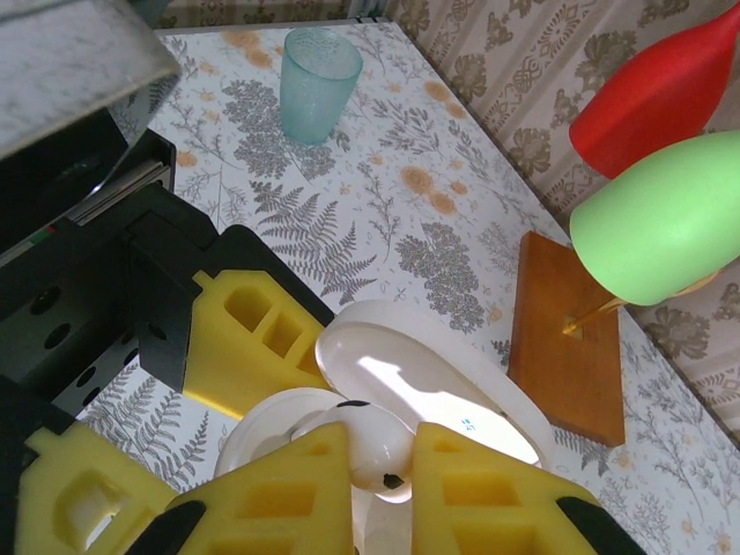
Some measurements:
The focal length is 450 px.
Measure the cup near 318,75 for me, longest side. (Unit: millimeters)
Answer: 112 millimeters
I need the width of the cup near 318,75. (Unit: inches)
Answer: 2.8 inches
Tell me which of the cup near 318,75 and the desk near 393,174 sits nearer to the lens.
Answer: the cup
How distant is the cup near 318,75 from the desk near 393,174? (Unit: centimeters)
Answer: 14.8 centimeters
